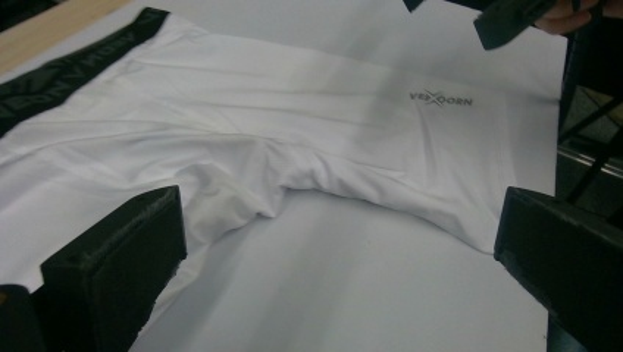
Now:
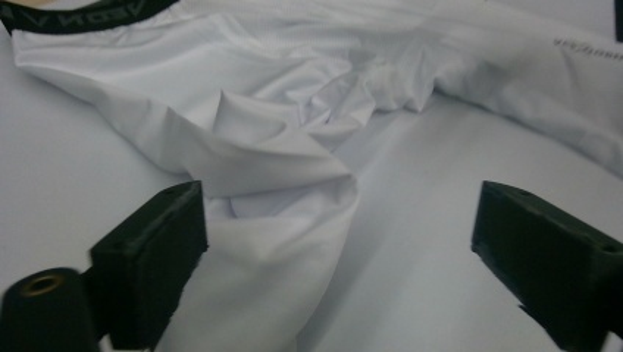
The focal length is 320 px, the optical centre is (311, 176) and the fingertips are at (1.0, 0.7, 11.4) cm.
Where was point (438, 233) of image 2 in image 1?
out of view
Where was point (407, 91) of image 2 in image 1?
[257, 202]
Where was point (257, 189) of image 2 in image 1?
out of view
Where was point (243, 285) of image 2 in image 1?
out of view
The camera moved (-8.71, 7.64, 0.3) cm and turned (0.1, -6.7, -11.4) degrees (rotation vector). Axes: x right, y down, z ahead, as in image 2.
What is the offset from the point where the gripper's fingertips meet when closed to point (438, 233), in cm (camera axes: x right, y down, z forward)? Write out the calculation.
Same point in image 1: out of view, so can't triangulate
Depth by eye ≈ 19.1 cm
Right of the camera = (x - centre x) · depth / focal length = (438 - 311) · 19.1 / 320 = 7.6 cm
Down from the camera = (y - centre y) · depth / focal length = (233 - 176) · 19.1 / 320 = 3.4 cm
Offset = (right, down, depth) - fingertips = (7.6, 3.4, 19.1) - (1.0, 0.7, 11.4) = (6.6, 2.7, 7.7) cm
Between the fingers? no
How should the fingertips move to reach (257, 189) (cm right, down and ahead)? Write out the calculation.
Same point in image 1: out of view, so can't triangulate
Depth by eye ≈ 17.5 cm
Right of the camera = (x - centre x) · depth / focal length = (257 - 311) · 17.5 / 320 = -3.0 cm
Down from the camera = (y - centre y) · depth / focal length = (189 - 176) · 17.5 / 320 = 0.7 cm
Offset = (right, down, depth) - fingertips = (-3.0, 0.7, 17.5) - (1.0, 0.7, 11.4) = (-4.0, 0.0, 6.1) cm
Between the fingers? no
